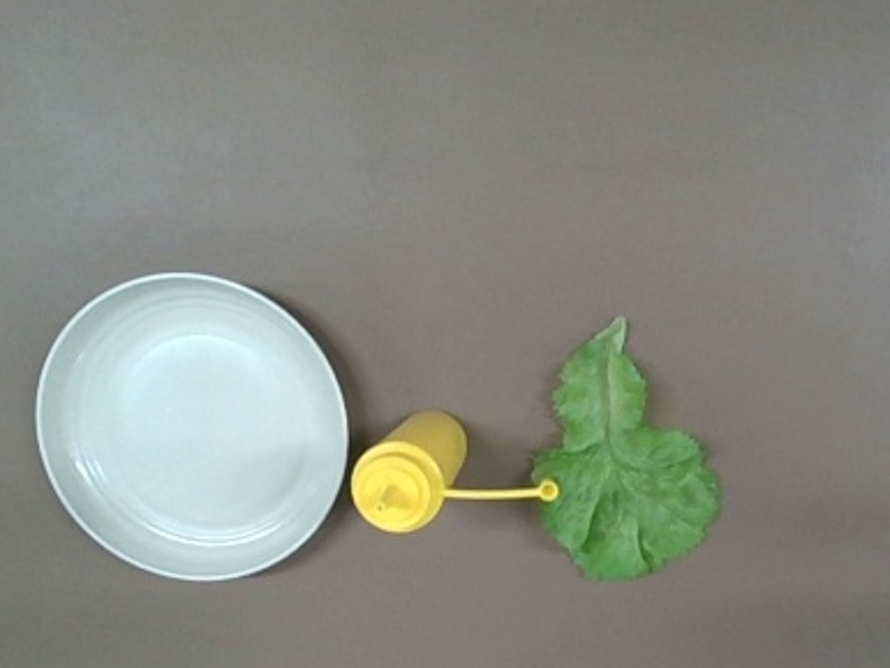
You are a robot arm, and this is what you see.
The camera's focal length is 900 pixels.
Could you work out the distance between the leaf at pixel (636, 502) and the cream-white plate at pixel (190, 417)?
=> They're about 29.8 centimeters apart.
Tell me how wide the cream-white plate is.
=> I'd say 19.6 centimeters.
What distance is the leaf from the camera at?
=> Close to 59.2 centimeters.
